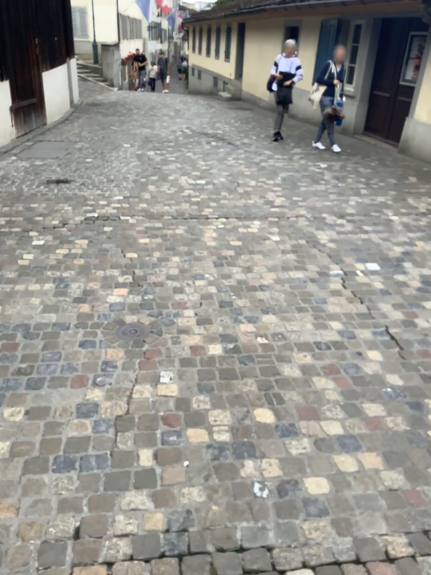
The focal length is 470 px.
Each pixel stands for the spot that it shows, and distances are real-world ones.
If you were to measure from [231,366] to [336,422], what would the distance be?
1.96 feet

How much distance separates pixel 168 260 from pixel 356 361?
1.64m

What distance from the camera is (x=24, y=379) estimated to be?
2244 mm

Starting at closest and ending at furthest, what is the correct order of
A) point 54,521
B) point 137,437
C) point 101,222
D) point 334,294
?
point 54,521
point 137,437
point 334,294
point 101,222

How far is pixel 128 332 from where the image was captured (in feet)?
8.73

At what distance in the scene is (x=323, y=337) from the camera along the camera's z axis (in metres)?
2.75

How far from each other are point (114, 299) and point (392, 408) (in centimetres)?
174

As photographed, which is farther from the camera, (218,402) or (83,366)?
(83,366)

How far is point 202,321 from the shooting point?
2.81 m

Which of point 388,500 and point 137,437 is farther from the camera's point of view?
point 137,437

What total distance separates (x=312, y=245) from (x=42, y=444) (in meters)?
2.79

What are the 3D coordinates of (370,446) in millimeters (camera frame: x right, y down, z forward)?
(663, 705, 1996)

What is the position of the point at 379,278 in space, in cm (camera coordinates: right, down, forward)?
(122, -2, 348)

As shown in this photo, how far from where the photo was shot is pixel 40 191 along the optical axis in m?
4.97

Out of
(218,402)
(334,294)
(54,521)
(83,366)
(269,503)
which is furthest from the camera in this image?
(334,294)

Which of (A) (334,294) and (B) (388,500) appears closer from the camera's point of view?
(B) (388,500)

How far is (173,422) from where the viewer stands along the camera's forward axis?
2.05m

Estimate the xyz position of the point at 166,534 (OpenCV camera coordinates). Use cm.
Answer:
(-16, 84, 156)

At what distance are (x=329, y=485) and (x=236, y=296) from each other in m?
1.51

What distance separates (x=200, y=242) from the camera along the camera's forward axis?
3.93 metres

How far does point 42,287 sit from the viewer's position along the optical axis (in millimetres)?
3086

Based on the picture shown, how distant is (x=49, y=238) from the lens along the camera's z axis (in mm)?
3854

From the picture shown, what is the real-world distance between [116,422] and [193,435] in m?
0.34
